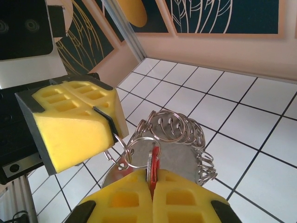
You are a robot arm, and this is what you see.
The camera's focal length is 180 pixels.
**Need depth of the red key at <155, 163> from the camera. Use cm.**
8.7 centimetres

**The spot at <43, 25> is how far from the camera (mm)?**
130 millimetres

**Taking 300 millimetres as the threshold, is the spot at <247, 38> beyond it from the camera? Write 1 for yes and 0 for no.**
1

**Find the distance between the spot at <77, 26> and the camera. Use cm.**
69.5 centimetres

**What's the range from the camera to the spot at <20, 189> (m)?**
0.666 metres

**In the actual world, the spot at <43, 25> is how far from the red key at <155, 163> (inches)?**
4.9 inches

